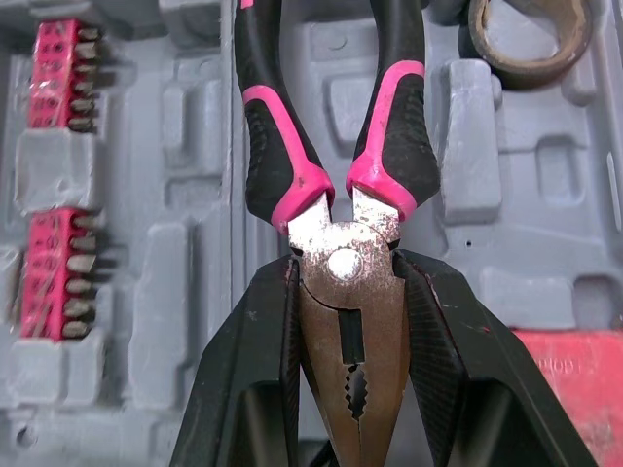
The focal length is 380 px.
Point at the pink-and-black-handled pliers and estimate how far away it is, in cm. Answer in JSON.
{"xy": [353, 316], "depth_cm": 8.3}
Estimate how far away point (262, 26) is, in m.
0.109
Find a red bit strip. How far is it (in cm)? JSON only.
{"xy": [53, 282], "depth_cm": 13.2}
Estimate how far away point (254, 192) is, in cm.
9.5
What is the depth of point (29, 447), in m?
0.137
